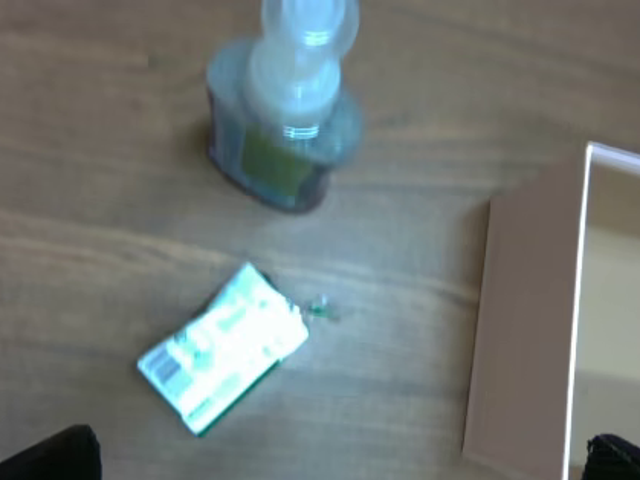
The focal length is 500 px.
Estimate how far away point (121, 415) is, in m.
0.290
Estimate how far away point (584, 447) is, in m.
0.359
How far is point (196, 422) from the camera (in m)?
0.274
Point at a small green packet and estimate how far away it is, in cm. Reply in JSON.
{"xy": [202, 367], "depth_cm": 27.7}
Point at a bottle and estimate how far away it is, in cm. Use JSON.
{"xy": [287, 124], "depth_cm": 22.9}
